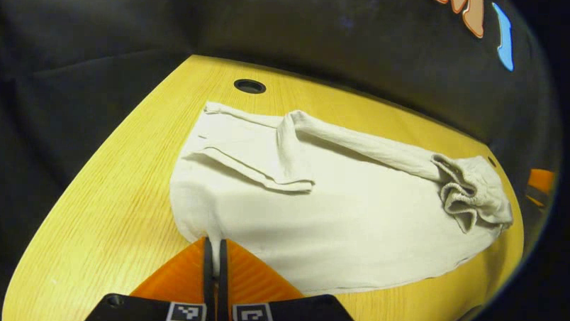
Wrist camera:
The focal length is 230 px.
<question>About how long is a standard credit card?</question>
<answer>A standard credit card is about 8.6 centimetres long.</answer>
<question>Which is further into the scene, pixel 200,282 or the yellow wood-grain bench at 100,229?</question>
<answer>the yellow wood-grain bench at 100,229</answer>
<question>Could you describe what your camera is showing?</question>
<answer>A rumpled, partly folded piece of off-white fabric lies on a yellow wood-grain table against a dark background, with my orange and black gripper at the bottom of the view.</answer>
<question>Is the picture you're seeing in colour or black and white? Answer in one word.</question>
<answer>Colour</answer>
